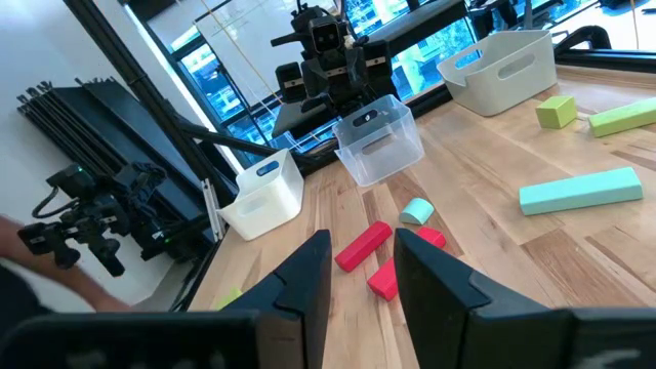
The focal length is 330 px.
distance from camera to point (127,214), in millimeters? Close to 798 millimeters.
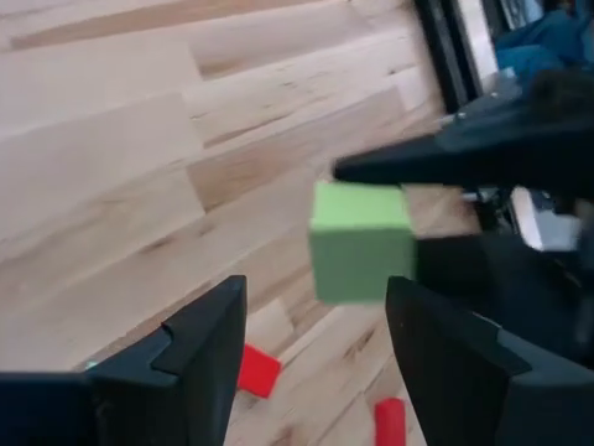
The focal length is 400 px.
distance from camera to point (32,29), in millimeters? Close to 229 millimeters.
